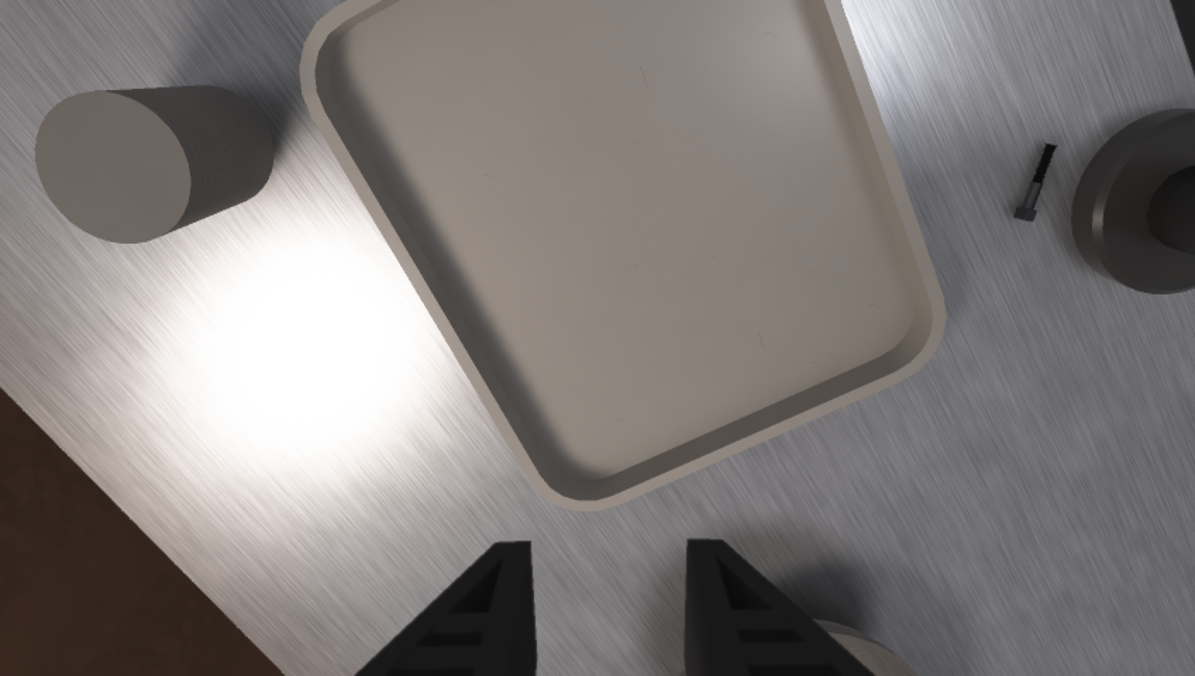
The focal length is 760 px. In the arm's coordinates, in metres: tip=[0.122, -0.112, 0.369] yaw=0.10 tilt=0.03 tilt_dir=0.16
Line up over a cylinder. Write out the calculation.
Cylinder: pixel (151, 158)
Spot straight below the gripper: (585, 183)
Gap right in the picture ≈ -0.164 m
Gap up in the picture ≈ 0.025 m
Picture right, in the arm's axes = (cos(yaw), sin(yaw)) = (cos(0.10), sin(0.10)) = (0.995, 0.100)
Picture up, in the arm's axes = (-sin(yaw), cos(yaw)) = (-0.100, 0.995)
Move = gap right · picture right + gap up · picture up = -0.164 · (0.995, 0.100) + 0.025 · (-0.100, 0.995) = (-0.166, 0.008) m
New position = tip + move = (0.122, -0.112) + (-0.166, 0.008) = (-0.044, -0.104) m
Distance to move = √((-0.166)² + 0.008²) = 0.166 m
Lined up before the move (within 0.02 m)? 0.166 ≥ 0.02, so no
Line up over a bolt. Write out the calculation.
Bolt: pixel (1035, 186)
Spot straight below the gripper: (585, 183)
Gap right in the picture ≈ 0.222 m
Gap up in the picture ≈ -0.005 m
Picture right, in the arm's axes = (cos(yaw), sin(yaw)) = (cos(0.10), sin(0.10)) = (0.995, 0.100)
Picture up, in the arm's axes = (-sin(yaw), cos(yaw)) = (-0.100, 0.995)
Move = gap right · picture right + gap up · picture up = 0.222 · (0.995, 0.100) + (-0.005) · (-0.100, 0.995) = (0.221, 0.017) m
New position = tip + move = (0.122, -0.112) + (0.221, 0.017) = (0.343, -0.095) m
Distance to move = √(0.221² + 0.017²) = 0.222 m
Lined up before the move (within 0.02 m)? 0.222 ≥ 0.02, so no
